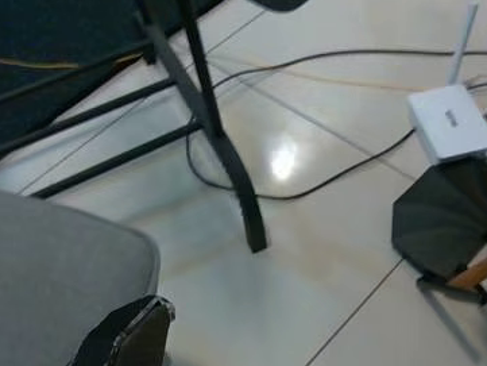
Judging by the image, how wide do you think the small white box at <451, 124> is? No need to be exact.
11cm
